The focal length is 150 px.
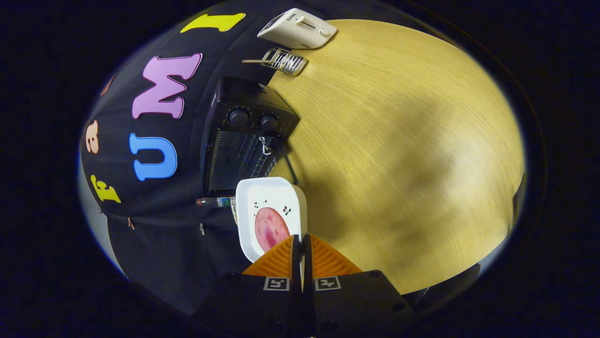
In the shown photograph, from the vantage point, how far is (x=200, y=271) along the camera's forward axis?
24.20 inches

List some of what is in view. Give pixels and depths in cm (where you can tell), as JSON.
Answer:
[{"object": "dish", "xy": [271, 197]}, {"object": "oven", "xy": [243, 136]}, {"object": "toaster", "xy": [297, 29]}, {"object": "rack", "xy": [285, 60], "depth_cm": 29.6}, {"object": "food", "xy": [270, 228]}]

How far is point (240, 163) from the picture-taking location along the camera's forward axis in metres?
0.399

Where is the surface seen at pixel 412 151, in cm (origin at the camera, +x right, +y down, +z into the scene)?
(15.1, -3.7, 17.3)

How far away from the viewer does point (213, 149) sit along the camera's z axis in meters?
0.293

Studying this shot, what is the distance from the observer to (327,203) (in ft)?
0.969

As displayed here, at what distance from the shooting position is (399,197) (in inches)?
7.69

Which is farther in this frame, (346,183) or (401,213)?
(346,183)

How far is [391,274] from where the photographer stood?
0.193 meters

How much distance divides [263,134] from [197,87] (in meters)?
0.473

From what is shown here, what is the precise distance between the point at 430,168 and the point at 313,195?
0.231 meters

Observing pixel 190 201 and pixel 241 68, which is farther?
pixel 190 201

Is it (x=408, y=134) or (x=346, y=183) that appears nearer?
(x=408, y=134)

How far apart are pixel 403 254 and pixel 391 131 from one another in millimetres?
229

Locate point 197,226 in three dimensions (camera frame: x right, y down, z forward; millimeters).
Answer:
(-720, 394, 803)

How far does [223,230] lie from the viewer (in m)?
0.889

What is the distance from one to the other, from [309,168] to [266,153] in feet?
0.343

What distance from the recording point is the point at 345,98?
24.1 cm
